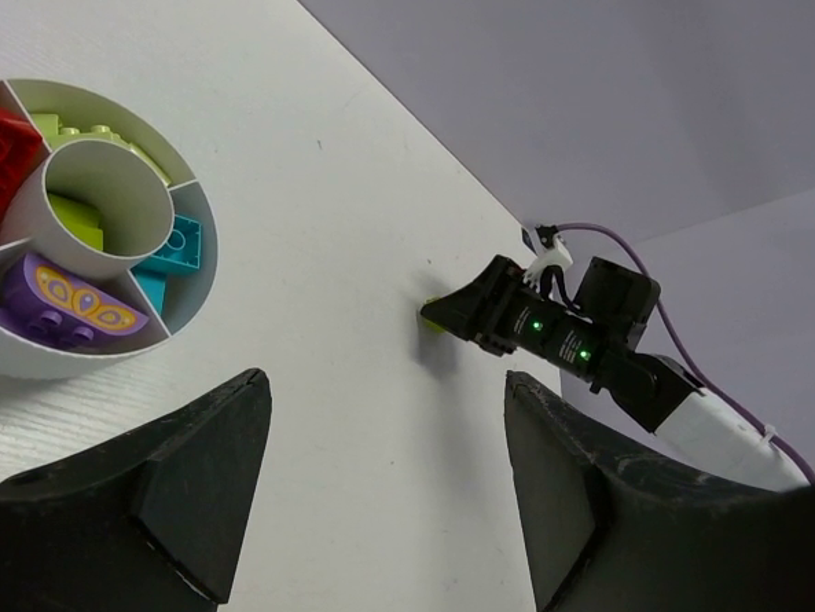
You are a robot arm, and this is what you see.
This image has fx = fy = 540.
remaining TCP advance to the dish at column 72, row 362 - 2.7 inches
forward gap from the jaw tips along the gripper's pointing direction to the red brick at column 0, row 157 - 5.1 inches
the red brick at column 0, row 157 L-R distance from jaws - Left: 7.1 inches
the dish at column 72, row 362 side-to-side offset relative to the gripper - Left: 6.3 inches
